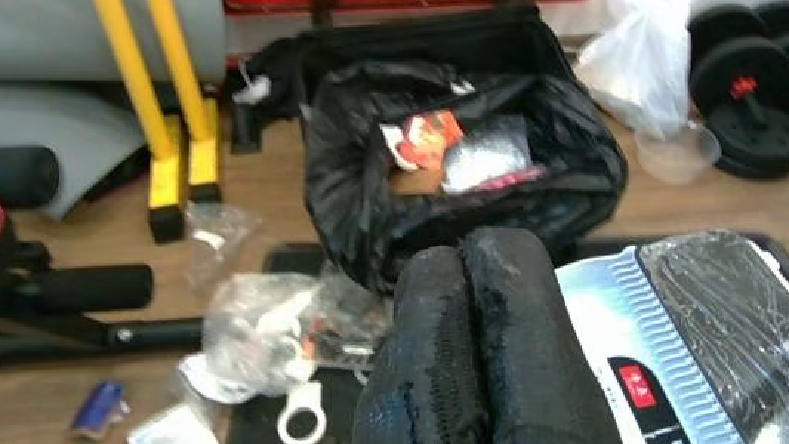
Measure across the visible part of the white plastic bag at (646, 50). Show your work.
Actual size ≈ 21.2 cm
Opposite edges: (587, 44), (689, 55)
Size in pixels = √((689 − 587)² + (55 − 44)²) = 103 px
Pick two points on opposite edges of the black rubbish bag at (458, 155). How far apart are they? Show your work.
Actual size ≈ 48.1 cm
Opposite edges: (305, 193), (602, 121)
Size in pixels = √((602 − 305)² + (193 − 121)²) = 306 px
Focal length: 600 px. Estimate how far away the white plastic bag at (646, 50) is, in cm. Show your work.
Distance from the camera = focal length × actual size / size in pixels = 600 × 21.2 / 103 = 123.5 cm
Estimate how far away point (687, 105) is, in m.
1.276
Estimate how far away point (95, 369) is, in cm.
88.3
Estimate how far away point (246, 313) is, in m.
0.907
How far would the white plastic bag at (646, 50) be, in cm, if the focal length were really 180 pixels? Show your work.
Distance from the camera = focal length × actual size / size in pixels = 180 × 21.2 / 103 = 37.0 cm
